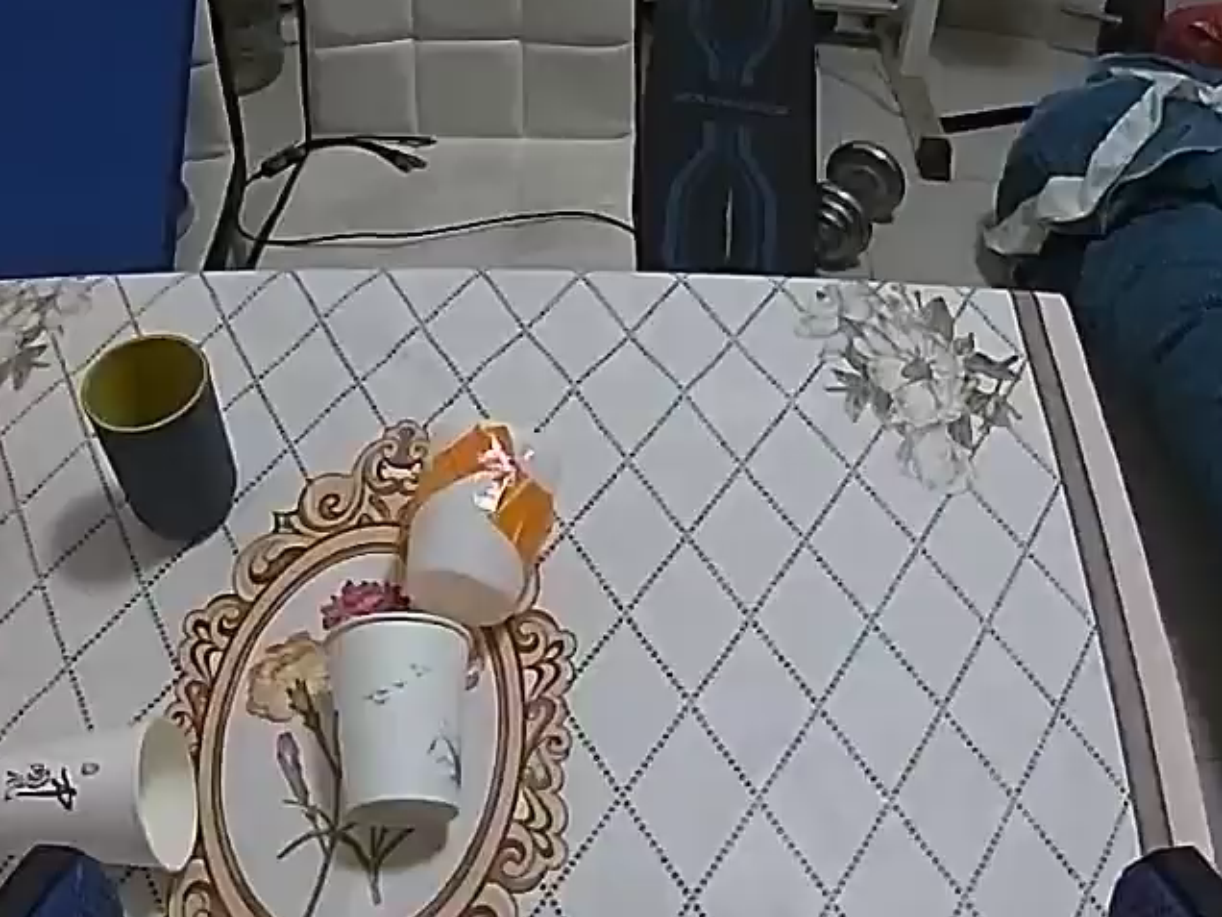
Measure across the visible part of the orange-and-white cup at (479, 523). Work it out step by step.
Real size ≈ 6.8 cm
Edges: (415, 505), (545, 542)
Size in the image = √((545 - 415)² + (542 - 505)²) = 135 px
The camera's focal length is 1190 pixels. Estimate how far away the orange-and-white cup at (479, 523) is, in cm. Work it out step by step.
Depth = focal length × real size / size in the image = 1190 × 6.8 / 135 = 59.9 cm
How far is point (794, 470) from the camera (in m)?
0.699
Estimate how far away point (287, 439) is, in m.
0.698
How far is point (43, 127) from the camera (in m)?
1.129
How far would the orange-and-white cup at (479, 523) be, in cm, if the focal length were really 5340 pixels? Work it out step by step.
Depth = focal length × real size / size in the image = 5340 × 6.8 / 135 = 269.0 cm
